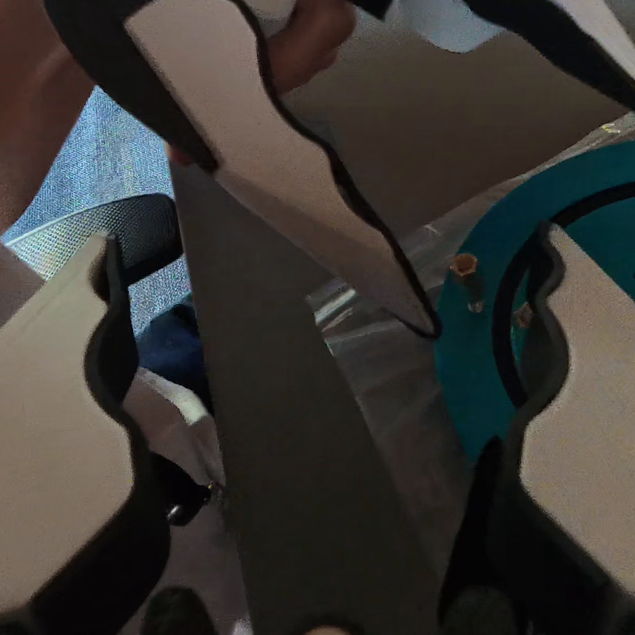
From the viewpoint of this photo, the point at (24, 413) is 0.08 m away.
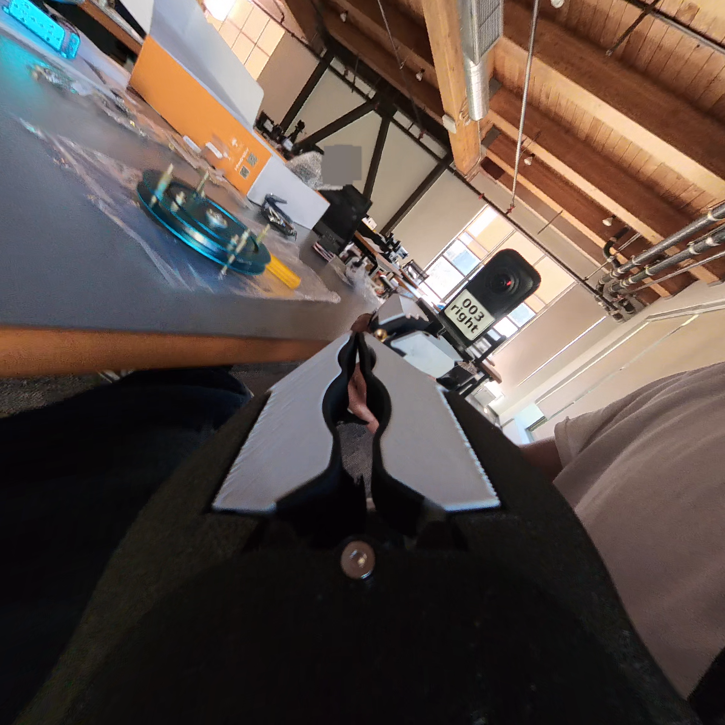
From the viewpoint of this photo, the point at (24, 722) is 0.04 m away.
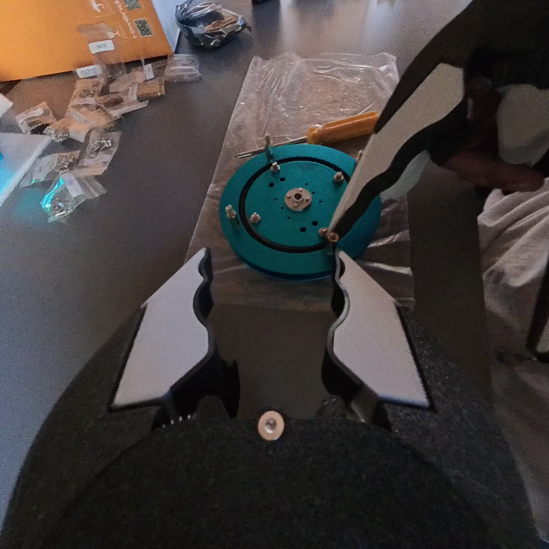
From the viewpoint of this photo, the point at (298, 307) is 0.17 m away.
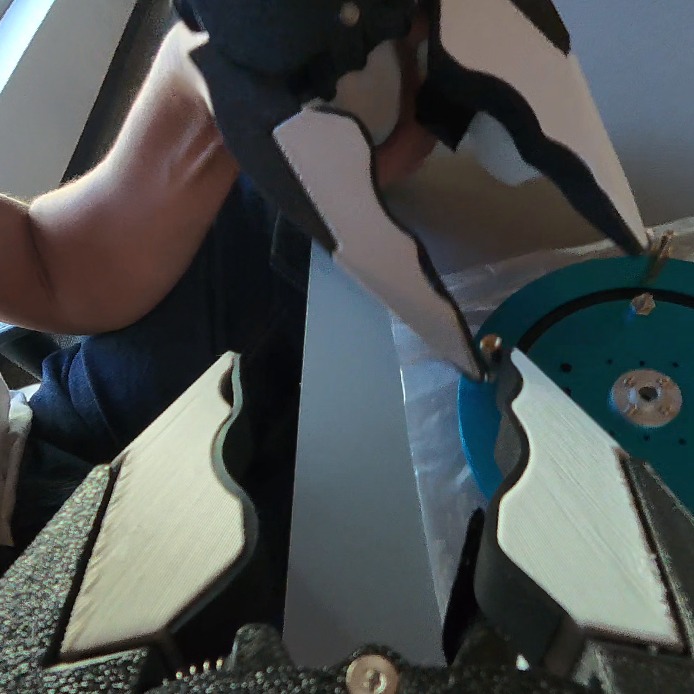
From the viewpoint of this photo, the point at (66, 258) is 0.33 m away.
